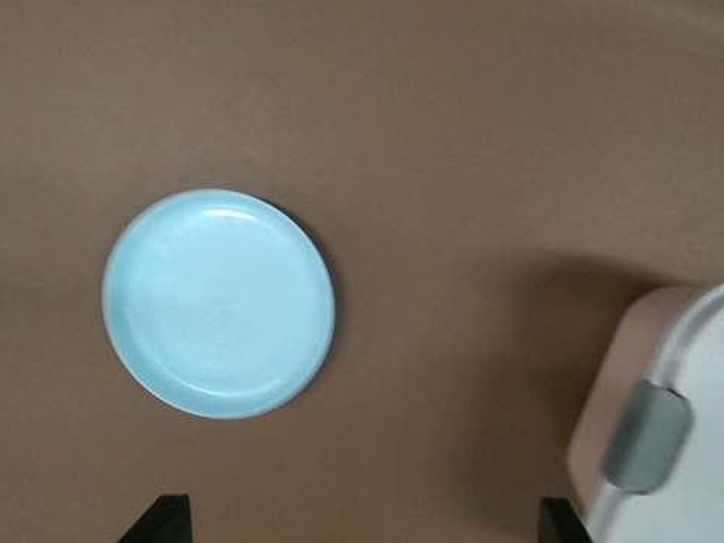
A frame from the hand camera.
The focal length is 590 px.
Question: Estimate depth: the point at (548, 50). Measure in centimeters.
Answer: 46.0 cm

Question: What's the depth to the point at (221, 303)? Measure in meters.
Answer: 0.494 m

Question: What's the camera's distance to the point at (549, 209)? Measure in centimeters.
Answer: 47.2 cm

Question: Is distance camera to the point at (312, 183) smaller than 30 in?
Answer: yes

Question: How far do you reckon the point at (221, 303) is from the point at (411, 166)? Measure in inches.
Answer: 7.5 in

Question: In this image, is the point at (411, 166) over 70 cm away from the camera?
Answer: no

